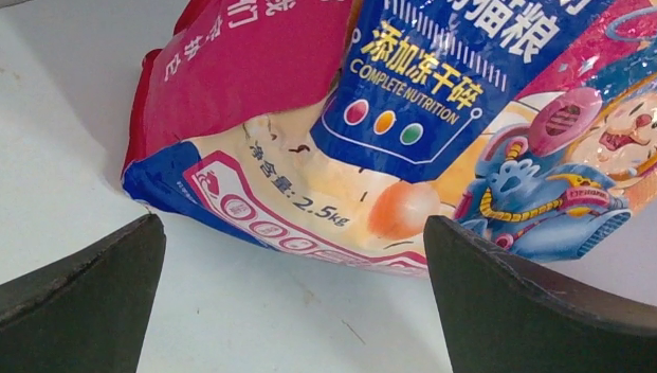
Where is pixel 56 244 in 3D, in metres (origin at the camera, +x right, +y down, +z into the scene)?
(-0.142, 0.030, 0.227)

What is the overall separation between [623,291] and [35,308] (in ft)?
2.29

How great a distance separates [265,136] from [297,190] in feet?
0.09

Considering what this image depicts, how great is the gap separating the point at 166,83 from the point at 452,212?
0.563 ft

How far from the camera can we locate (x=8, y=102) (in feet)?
0.79

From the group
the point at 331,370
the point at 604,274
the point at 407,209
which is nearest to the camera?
the point at 407,209

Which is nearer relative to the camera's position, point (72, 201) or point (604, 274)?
point (72, 201)

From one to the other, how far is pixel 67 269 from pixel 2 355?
29mm

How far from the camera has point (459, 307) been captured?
4.71 inches

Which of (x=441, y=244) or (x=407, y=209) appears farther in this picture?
(x=407, y=209)

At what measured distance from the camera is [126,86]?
0.29 m

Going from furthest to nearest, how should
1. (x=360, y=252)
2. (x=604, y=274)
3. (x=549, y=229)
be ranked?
(x=604, y=274)
(x=549, y=229)
(x=360, y=252)

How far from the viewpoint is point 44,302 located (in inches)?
3.07

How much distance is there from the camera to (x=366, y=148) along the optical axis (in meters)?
0.20

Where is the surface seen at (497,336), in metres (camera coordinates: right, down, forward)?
(0.035, 0.031, 0.098)

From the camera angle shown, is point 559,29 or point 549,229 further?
point 549,229

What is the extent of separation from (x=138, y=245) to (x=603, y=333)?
0.352 feet

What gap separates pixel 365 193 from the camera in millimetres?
214

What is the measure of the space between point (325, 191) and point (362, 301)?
0.18m

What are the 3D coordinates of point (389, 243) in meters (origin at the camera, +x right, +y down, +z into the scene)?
(0.032, 0.030, 0.248)

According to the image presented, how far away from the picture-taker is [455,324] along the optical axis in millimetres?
124

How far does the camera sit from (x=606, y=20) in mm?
184

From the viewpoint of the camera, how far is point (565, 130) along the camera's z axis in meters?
0.22
